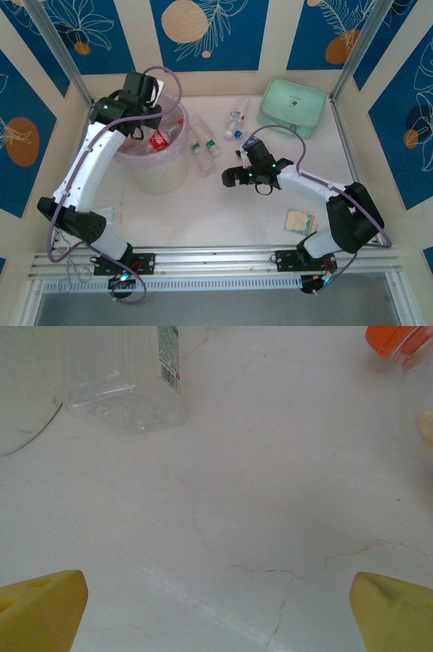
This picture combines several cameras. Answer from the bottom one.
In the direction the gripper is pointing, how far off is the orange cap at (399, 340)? 0.058 metres.
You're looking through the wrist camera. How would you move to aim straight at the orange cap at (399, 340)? Right by 0.075 metres, then up by 0.078 metres.
